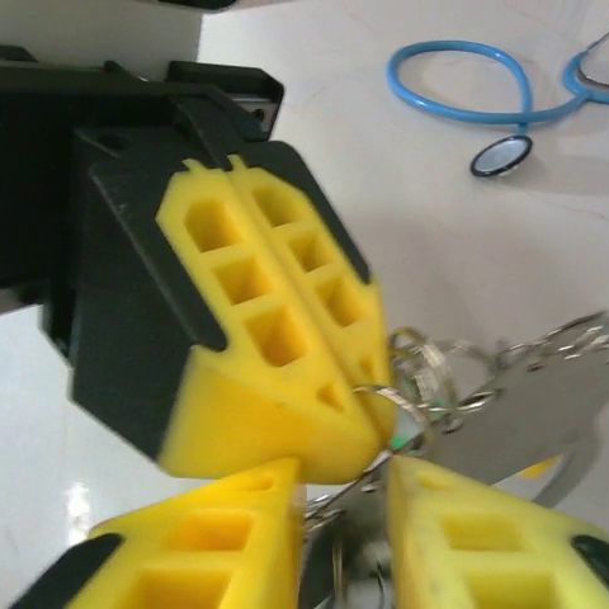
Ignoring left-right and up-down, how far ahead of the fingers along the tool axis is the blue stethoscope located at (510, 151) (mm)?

298 mm.

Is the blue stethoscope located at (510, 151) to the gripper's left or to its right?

Right.

